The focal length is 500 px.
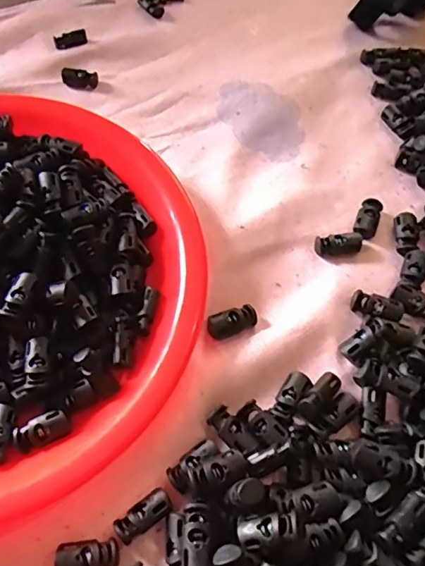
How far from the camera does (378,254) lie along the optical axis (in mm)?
315

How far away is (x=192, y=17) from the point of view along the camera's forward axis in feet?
1.423

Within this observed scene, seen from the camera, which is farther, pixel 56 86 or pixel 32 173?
pixel 56 86

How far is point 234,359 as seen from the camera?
0.880ft

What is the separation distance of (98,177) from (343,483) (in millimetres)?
218

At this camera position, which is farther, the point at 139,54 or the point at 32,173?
the point at 139,54

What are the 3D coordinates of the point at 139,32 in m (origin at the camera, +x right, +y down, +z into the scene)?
(-0.063, -0.216, 0.421)

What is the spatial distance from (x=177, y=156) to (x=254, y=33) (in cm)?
15.9

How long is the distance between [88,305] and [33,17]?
0.298 metres

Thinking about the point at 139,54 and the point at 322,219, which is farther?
the point at 139,54

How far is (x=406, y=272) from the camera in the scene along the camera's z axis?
303 mm

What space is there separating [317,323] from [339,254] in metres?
0.054

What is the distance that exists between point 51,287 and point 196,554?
5.70 inches

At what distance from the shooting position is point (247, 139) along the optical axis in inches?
13.98

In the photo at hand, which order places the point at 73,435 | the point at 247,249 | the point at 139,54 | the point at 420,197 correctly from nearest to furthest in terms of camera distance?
the point at 73,435 < the point at 247,249 < the point at 420,197 < the point at 139,54

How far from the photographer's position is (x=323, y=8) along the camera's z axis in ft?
1.459

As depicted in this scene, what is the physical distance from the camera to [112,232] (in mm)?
287

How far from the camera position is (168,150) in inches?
13.85

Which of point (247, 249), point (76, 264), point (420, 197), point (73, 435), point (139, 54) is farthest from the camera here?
point (139, 54)

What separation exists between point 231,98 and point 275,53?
0.073m

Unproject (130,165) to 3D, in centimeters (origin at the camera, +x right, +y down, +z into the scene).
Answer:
(-5.3, -7.5, 31.1)

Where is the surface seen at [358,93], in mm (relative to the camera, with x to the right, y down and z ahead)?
(112, -147, 389)

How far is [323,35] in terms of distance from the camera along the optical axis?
42.5 centimetres
